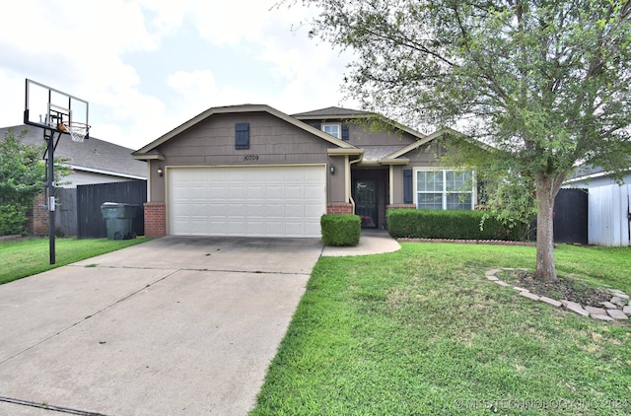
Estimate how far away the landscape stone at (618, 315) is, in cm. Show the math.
Edges: (607, 314), (628, 315)
Actual size ≈ 25.5 cm
Apparent size = sqrt((628 - 607)^2 + (315 - 314)^2) = 21 px
Focal length ≈ 290 px
Distance from the camera = focal length * actual size / apparent size = 290 * 25.5 / 21 = 352.1 cm
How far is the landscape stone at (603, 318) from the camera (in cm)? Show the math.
Edges: (590, 315), (613, 319)
Actual size ≈ 27.8 cm
Apparent size = sqrt((613 - 590)^2 + (319 - 315)^2) = 23 px
Distance from the camera = focal length * actual size / apparent size = 290 * 27.8 / 23 = 350.5 cm
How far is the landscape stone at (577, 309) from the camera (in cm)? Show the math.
Edges: (562, 302), (589, 313)
Actual size ≈ 36.6 cm
Apparent size = sqrt((589 - 562)^2 + (313 - 302)^2) = 29 px
Distance from the camera = focal length * actual size / apparent size = 290 * 36.6 / 29 = 366.0 cm
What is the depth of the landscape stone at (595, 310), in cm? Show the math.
Edges: (585, 309), (606, 312)
Actual size ≈ 26.7 cm
Apparent size = sqrt((606 - 585)^2 + (312 - 309)^2) = 21 px
Distance from the camera = focal length * actual size / apparent size = 290 * 26.7 / 21 = 368.7 cm
